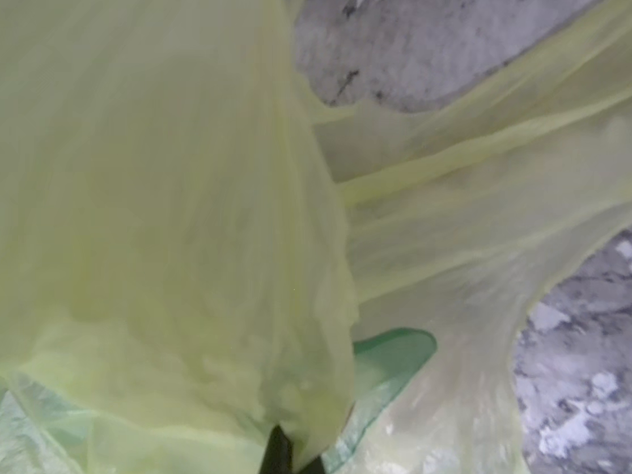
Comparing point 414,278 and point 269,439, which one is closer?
point 269,439

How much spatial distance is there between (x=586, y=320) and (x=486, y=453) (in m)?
0.047

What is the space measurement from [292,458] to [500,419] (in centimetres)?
7.1

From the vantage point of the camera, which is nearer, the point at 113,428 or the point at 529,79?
the point at 529,79

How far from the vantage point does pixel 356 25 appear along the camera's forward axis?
96 mm

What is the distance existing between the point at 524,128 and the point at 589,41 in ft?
0.071

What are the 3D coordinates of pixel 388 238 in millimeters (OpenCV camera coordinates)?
(20, 0, 108)

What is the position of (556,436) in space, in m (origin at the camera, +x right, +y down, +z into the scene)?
(0.070, 0.055, 0.120)

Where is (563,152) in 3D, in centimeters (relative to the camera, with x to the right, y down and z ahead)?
(6.1, -2.0, 10.0)

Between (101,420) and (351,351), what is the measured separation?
0.271 ft

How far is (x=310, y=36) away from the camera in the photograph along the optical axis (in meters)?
0.097

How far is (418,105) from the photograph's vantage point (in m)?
0.099

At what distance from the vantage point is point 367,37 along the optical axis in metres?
0.096

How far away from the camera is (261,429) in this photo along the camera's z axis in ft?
0.336

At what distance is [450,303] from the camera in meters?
0.111

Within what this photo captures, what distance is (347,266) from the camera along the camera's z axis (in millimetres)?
109

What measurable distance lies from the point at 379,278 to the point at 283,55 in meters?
0.062

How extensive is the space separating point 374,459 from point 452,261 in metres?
0.063

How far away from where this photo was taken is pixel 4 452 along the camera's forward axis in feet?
0.386

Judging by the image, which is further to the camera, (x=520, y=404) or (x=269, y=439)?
(x=520, y=404)

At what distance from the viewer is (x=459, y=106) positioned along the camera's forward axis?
0.098m
